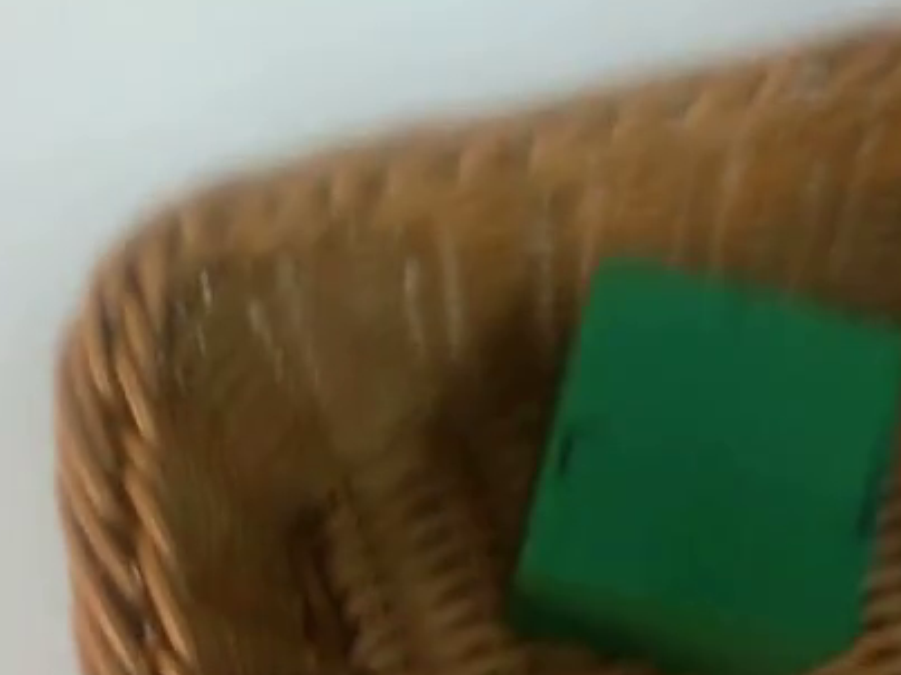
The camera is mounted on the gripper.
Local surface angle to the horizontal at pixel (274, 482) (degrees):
73°
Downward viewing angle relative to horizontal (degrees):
70°
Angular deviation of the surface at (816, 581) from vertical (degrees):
88°
